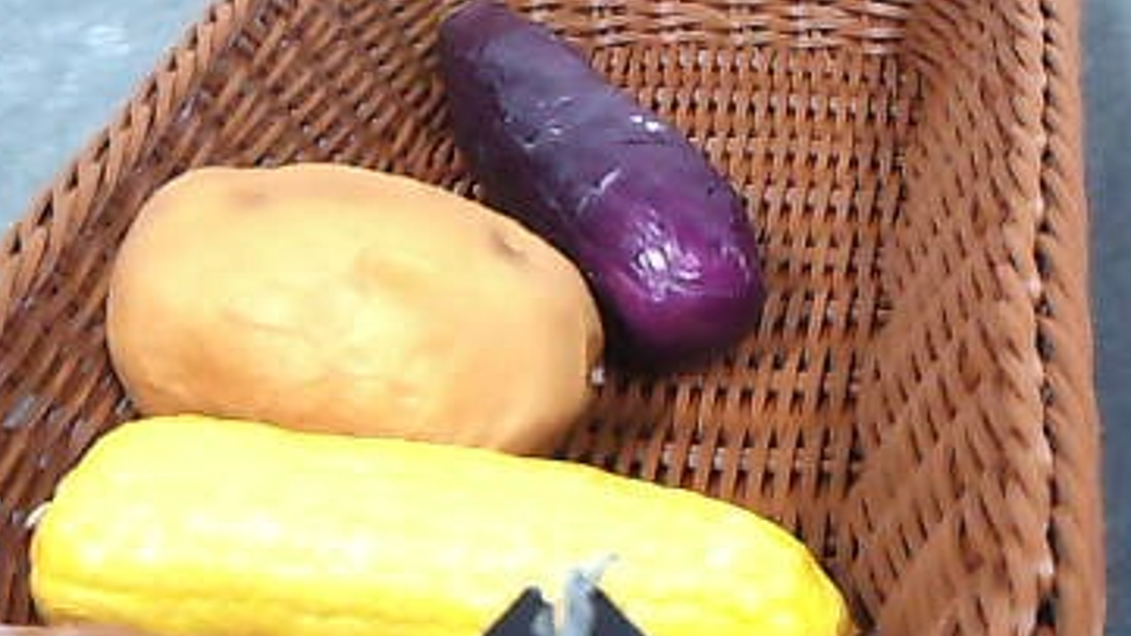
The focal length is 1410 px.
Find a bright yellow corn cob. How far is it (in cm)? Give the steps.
Position in the image: (305, 534)
Edge pixels: (41, 513), (842, 596)
Span in the image = sqrt((842 - 41)^2 + (596 - 513)^2) = 805 px
True span: about 12.6 cm
Depth = focal length * true span / span in the image = 1410 * 12.6 / 805 = 22.1 cm
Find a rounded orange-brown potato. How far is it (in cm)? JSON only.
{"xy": [352, 305], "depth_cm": 23.5}
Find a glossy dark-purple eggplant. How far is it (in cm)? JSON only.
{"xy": [599, 180], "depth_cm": 27.7}
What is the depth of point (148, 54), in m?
0.446
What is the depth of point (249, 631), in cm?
21.3
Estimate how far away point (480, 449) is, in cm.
23.3
